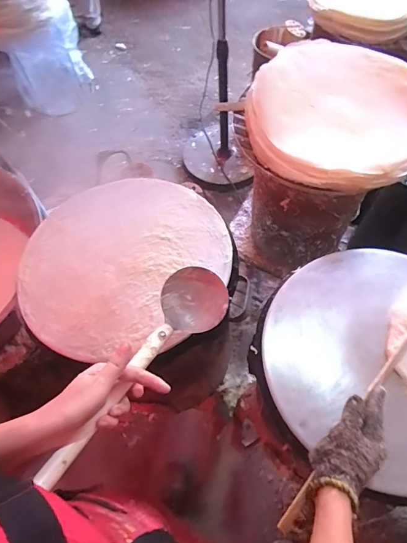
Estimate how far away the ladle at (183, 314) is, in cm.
45.8
